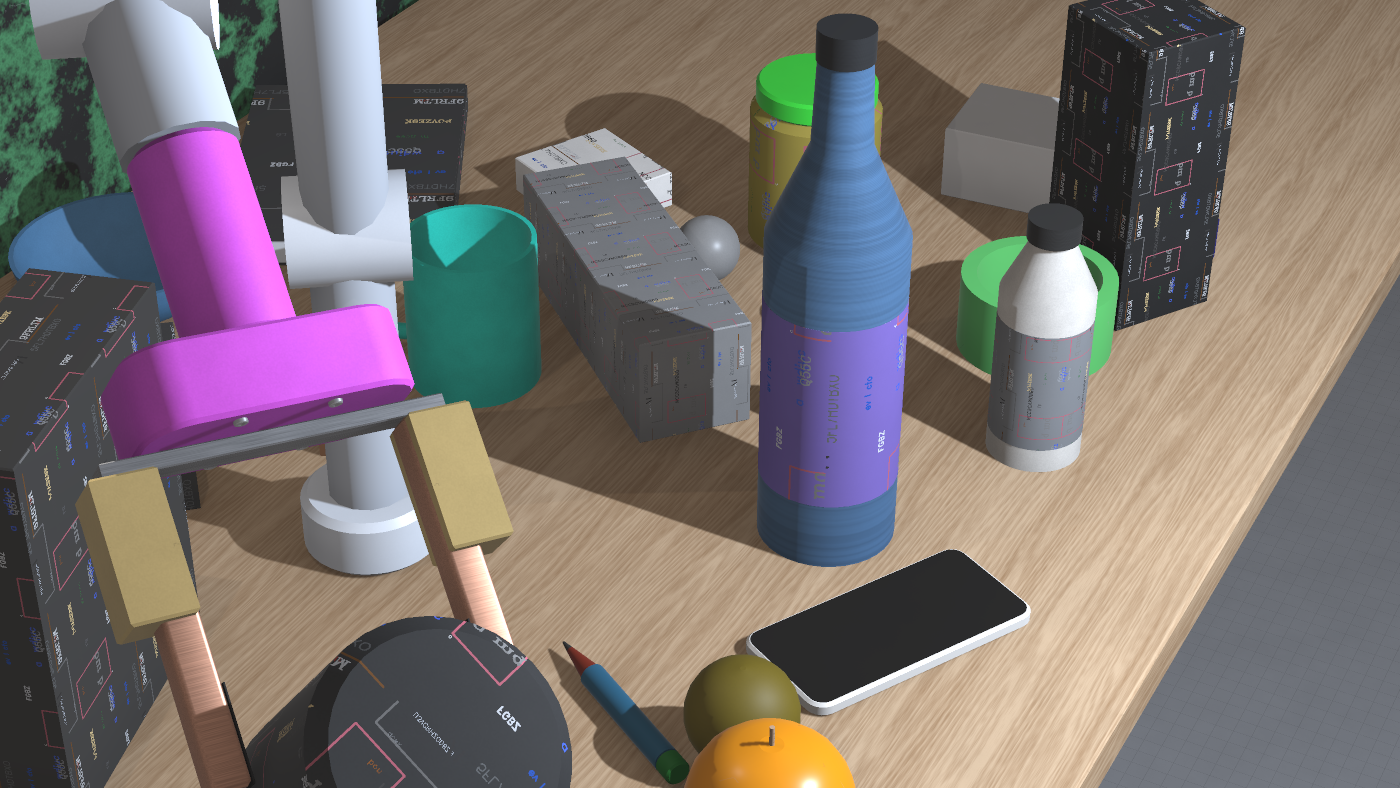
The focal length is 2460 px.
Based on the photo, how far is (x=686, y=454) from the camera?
1.411m

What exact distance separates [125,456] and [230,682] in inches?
17.42

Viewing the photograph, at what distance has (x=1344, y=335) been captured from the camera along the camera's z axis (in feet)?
4.991

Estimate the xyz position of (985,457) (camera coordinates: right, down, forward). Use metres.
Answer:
(0.164, 0.036, 1.410)

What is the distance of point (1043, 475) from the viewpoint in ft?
4.580

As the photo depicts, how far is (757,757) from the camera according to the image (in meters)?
1.093

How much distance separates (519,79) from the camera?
1.805 m

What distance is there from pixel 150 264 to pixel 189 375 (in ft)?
2.598

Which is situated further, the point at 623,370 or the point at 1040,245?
the point at 623,370

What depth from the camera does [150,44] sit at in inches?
33.49

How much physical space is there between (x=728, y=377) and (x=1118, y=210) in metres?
0.266

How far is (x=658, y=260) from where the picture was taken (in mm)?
1458

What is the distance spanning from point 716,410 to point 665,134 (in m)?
0.365

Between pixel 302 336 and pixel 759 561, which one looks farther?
pixel 759 561

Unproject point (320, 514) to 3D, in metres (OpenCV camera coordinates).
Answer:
(-0.201, 0.064, 1.303)

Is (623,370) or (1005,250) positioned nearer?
(623,370)

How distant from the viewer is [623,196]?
152.2 cm
